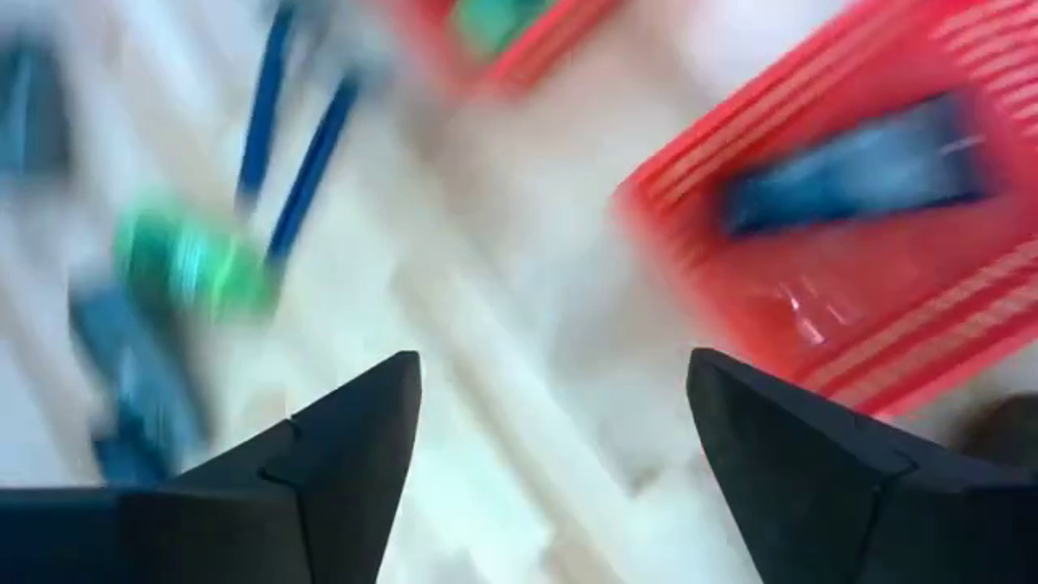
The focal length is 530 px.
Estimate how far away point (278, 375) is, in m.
0.292
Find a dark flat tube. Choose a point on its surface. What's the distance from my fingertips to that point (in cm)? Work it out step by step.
Where the fingertips would meet: at (567, 380), depth ≈ 10.9 cm
Dark flat tube: at (868, 163), depth ≈ 19.9 cm
Ahead = object depth - fingertip depth = 19.9 - 10.9 = 9.0 cm
Right of the fingertips ≈ 12.3 cm
Down from the fingertips ≈ -6.7 cm
Distance = √(ahead² + right² + down²) = √(9.0² + 12.3² + (-6.7)²) = 16.6 cm
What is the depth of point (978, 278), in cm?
19.7
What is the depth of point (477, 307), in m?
0.261
